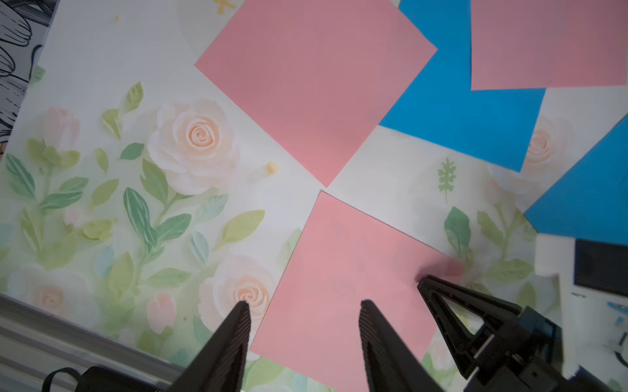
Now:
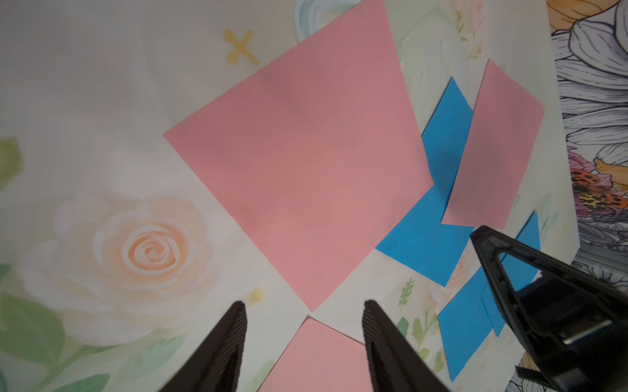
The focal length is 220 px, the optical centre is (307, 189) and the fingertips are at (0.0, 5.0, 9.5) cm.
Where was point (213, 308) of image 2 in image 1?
[242, 176]
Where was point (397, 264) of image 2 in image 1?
[418, 141]
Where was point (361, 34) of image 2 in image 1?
out of view
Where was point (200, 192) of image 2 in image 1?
[219, 95]
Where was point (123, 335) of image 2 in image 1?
[194, 189]
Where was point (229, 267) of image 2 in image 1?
[247, 145]
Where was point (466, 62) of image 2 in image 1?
out of view
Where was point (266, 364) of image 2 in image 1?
[294, 231]
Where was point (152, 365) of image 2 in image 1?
[212, 213]
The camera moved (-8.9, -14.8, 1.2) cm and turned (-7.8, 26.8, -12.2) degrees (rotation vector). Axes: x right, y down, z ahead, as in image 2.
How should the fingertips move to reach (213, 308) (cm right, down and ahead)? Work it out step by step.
Same point in image 1: (242, 176)
Lens distortion: small
With the camera's turn undone = (242, 176) rotated by (7.8, -26.8, 12.2) degrees = (107, 104)
Parallax in y = 104 - 308 = -204 px
Pixels from centre = 104 - 189 = -85 px
Depth = (focal length · move down - pixels from centre · move ahead) / parallax = (220 · (-14.8) - (-85) · 1.2) / (-204) = (-3256 - (-102)) / (-204) = -3154 / (-204) = 15.5 cm
Right of the camera ≈ -6.6 cm
Down from the camera ≈ 7.9 cm
Offset = (right, down, depth) - fingertips = (-6.6, 7.9, 15.5) - (0.0, 5.0, 9.5) = (-6.6, 2.9, 6.0) cm
Would the fingertips close on that exact spot? no
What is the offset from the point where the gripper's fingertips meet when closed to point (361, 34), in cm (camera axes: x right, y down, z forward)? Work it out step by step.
Same point in image 1: out of view, so can't triangulate
Depth by eye ≈ 16.6 cm
Right of the camera ≈ 4.1 cm
Down from the camera ≈ -11.0 cm
Offset = (right, down, depth) - fingertips = (4.1, -11.0, 16.6) - (0.0, 5.0, 9.5) = (4.1, -16.0, 7.1) cm
Would the fingertips close on that exact spot? no
